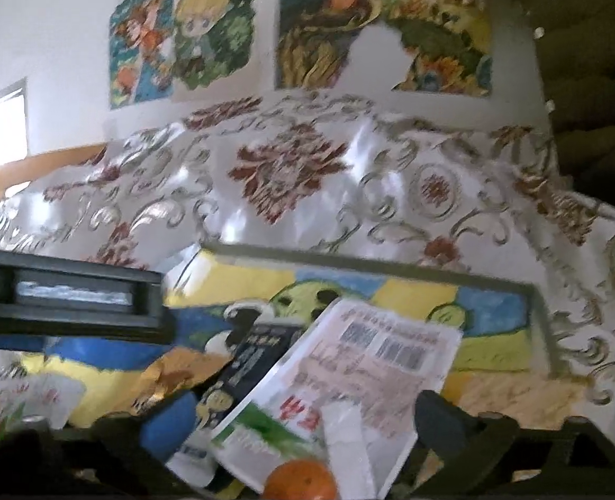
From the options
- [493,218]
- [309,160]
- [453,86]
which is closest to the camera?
[493,218]

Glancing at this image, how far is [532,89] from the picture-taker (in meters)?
0.808

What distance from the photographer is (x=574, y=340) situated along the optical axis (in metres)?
0.272

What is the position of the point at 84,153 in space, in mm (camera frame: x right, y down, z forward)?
(-515, -239, 795)

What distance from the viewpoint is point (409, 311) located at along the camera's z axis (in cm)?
33.6

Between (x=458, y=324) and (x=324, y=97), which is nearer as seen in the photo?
(x=458, y=324)

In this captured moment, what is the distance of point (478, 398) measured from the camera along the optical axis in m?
0.198

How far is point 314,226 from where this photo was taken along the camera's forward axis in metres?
0.469

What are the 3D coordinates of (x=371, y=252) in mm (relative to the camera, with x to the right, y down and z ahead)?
(70, 2, 429)

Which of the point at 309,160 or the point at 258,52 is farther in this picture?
the point at 258,52

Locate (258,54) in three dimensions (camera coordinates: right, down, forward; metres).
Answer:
(-0.129, -0.529, 0.961)

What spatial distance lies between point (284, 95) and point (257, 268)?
47.1 cm

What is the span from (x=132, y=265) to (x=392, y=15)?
0.849 meters

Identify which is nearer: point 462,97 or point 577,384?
point 577,384

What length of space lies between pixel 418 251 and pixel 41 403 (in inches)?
14.91

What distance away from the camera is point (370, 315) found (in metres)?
0.285

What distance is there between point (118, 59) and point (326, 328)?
121.8cm

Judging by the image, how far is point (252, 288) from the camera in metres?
0.392

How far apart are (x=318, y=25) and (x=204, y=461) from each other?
1.002m

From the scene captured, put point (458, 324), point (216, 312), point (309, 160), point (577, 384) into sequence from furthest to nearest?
point (309, 160) → point (216, 312) → point (458, 324) → point (577, 384)

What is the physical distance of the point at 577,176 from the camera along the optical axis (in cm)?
54.2

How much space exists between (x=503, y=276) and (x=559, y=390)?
0.719 feet

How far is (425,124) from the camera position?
63.2 centimetres
